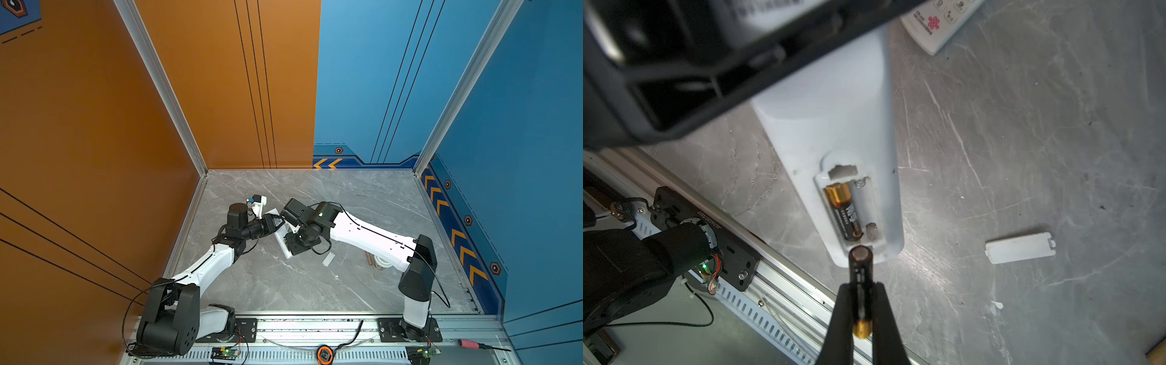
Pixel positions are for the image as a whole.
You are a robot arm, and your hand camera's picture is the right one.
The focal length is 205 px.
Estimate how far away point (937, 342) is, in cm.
26.5
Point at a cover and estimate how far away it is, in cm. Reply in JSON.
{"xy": [1019, 248], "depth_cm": 21.6}
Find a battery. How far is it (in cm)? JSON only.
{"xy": [860, 272], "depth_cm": 8.6}
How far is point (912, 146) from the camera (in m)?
0.230
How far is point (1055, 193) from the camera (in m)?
0.206
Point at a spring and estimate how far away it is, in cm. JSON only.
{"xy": [860, 183], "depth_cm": 9.0}
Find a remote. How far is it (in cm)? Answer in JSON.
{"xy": [835, 126], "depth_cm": 7.2}
